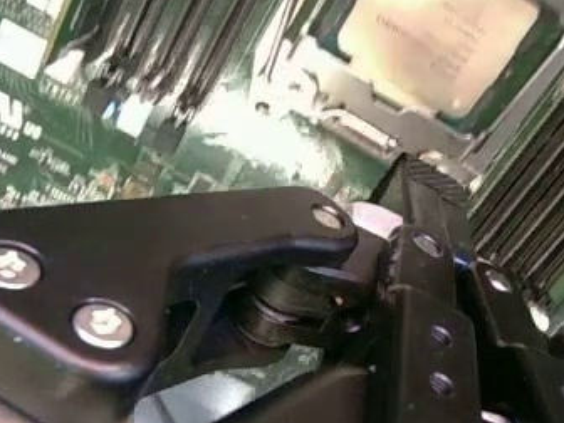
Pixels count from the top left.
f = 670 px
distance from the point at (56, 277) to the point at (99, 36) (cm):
13
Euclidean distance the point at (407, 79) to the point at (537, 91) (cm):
4
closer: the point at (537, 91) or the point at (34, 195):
point at (537, 91)
